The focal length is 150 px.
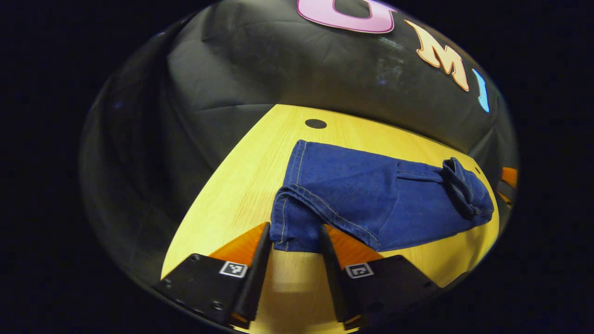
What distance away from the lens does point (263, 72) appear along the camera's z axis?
1.112 feet

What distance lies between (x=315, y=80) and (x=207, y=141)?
48.0cm

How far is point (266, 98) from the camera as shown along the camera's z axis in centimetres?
41.7

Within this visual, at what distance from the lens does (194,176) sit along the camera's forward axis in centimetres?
55.4

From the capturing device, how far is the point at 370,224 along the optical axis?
154 millimetres

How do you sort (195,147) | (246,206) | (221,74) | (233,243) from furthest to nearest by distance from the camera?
1. (195,147)
2. (221,74)
3. (246,206)
4. (233,243)

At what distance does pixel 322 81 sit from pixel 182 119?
0.531m

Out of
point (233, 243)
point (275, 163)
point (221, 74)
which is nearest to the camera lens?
point (233, 243)

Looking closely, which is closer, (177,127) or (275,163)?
(275,163)

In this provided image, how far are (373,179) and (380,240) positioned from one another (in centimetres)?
10.6

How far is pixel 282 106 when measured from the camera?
1.410ft

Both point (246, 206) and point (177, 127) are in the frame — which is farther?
point (177, 127)

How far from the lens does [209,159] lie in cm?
58.2

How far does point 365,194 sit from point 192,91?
60.8 centimetres

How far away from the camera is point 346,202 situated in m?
0.174

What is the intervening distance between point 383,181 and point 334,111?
32.5 cm

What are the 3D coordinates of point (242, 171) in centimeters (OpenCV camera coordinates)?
(-8.7, 0.2, 22.4)

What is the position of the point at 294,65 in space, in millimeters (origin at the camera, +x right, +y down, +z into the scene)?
(-6, -333, 315)

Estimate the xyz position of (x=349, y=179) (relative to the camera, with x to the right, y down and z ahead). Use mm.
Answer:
(76, 15, 205)

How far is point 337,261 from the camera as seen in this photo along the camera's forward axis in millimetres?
79

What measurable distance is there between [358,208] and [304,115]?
326mm

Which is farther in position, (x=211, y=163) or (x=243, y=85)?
(x=211, y=163)

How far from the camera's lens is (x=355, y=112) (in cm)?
41.7
